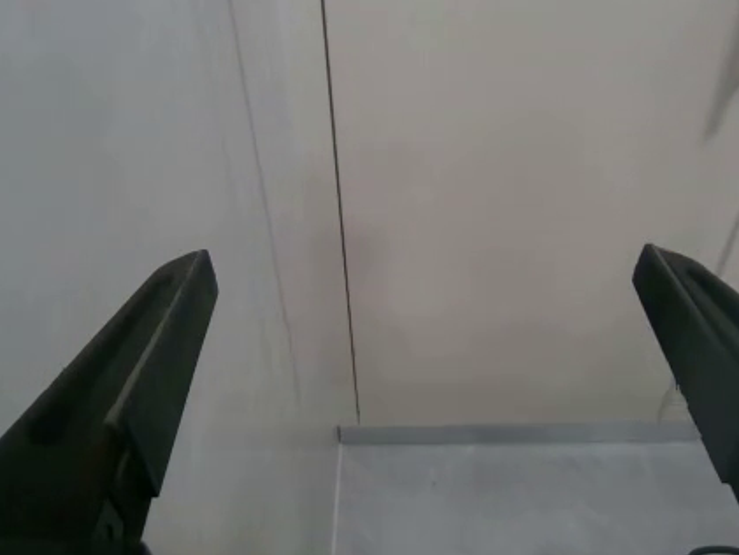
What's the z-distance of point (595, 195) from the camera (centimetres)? 53 cm
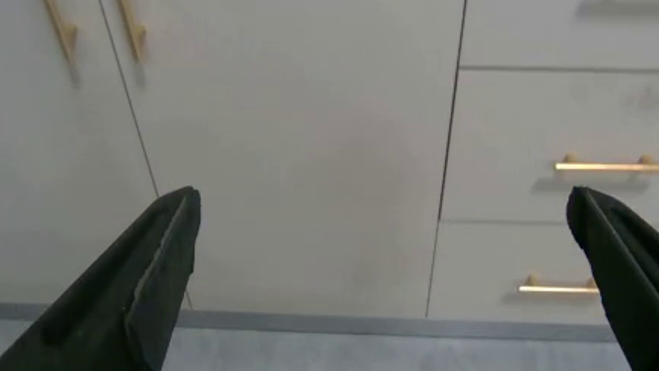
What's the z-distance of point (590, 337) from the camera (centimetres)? 79 cm
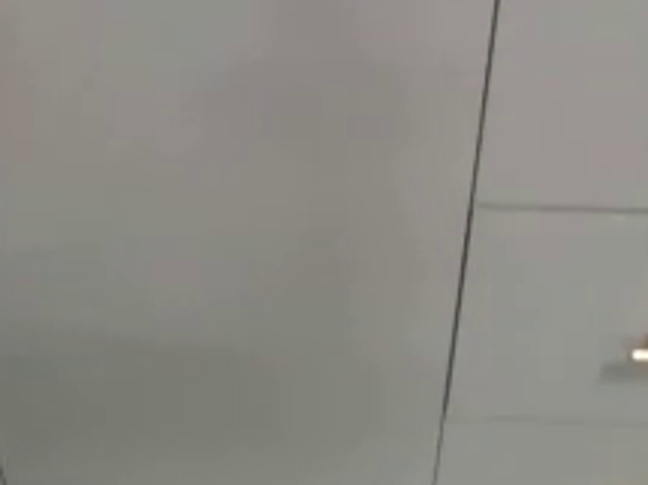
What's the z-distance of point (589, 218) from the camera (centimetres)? 66 cm
